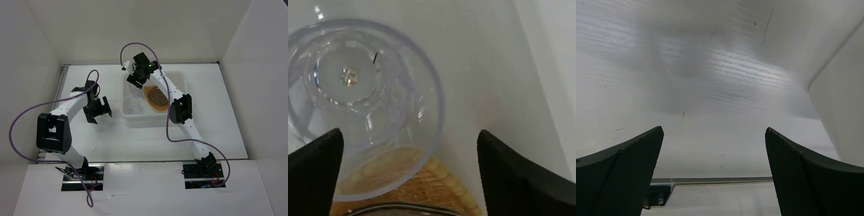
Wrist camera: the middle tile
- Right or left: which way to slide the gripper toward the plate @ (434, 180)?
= right
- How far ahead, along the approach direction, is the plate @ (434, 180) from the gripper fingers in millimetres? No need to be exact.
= 13
